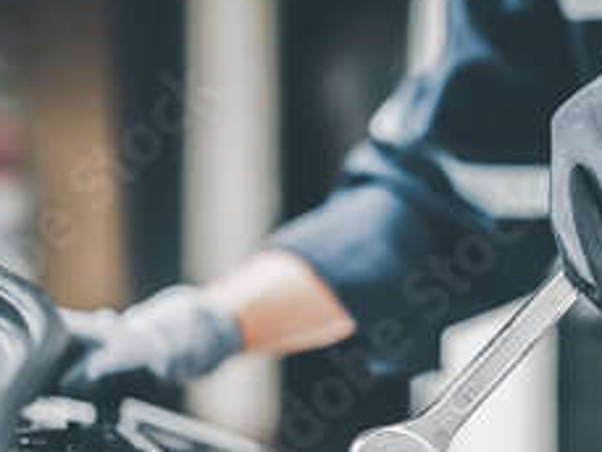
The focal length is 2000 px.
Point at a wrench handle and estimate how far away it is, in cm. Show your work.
Location: (495, 361)
Opposite edges: (427, 437), (569, 279)
Apparent size = sqrt((569 - 427)^2 + (437 - 279)^2) = 212 px
Real size: about 11.1 cm
Depth = focal length * real size / apparent size = 2000 * 11.1 / 212 = 104.7 cm
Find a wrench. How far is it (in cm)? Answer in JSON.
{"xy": [469, 392], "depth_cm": 104.0}
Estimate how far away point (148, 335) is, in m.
1.36
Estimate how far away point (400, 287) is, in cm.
146.8
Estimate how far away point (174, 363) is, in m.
1.38
